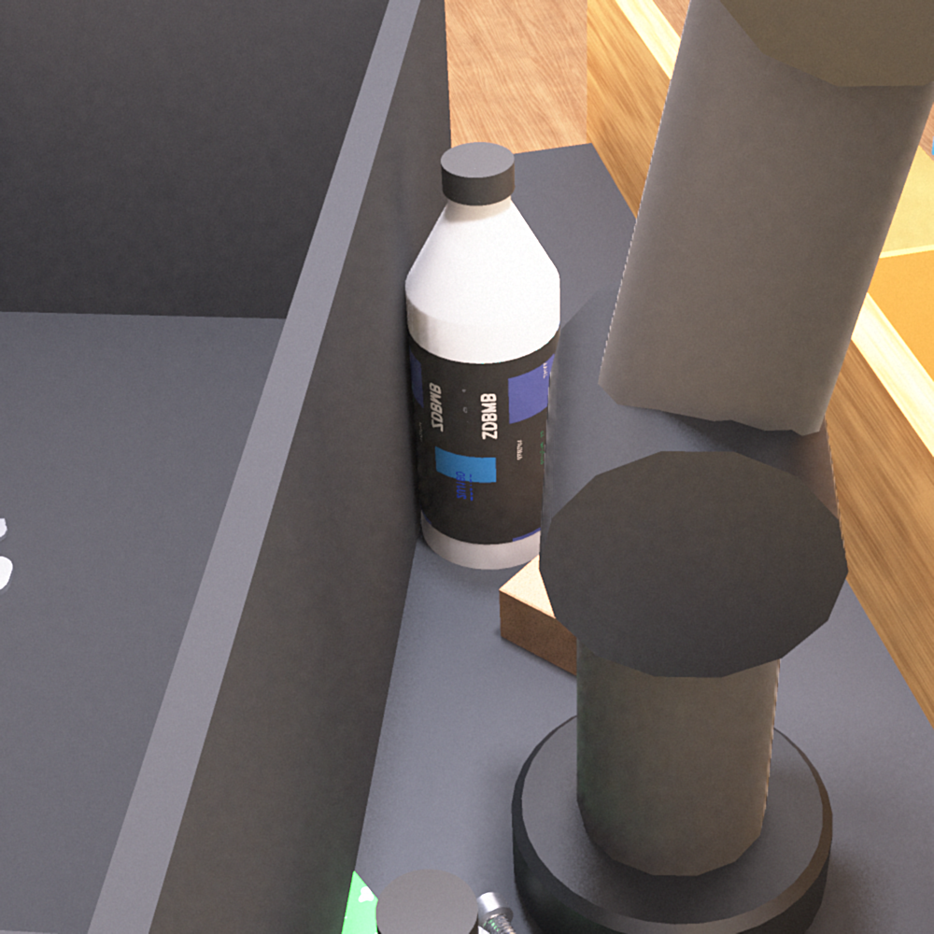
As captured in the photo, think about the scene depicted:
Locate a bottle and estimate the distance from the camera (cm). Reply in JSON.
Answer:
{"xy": [481, 365], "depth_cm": 75.4}

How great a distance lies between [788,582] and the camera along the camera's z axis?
530 millimetres

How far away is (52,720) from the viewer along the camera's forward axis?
755 mm

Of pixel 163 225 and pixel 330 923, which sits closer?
pixel 330 923

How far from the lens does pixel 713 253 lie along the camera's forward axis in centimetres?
48.4

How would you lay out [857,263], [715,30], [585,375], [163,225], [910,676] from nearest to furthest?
[715,30] → [857,263] → [585,375] → [910,676] → [163,225]

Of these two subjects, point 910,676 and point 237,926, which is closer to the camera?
point 237,926

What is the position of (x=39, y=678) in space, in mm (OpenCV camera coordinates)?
(-185, 91, 775)

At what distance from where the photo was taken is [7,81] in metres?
0.92

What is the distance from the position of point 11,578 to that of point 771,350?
44.9cm

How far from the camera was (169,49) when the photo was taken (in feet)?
2.94

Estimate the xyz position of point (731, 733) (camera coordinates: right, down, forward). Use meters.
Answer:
(0.088, 0.089, 0.599)

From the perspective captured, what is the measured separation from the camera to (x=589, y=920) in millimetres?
631

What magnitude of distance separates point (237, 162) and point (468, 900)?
0.51 meters

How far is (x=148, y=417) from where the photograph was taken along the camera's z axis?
922 millimetres

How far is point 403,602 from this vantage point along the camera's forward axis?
802 millimetres

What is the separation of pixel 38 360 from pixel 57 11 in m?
0.19

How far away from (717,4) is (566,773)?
0.33 metres
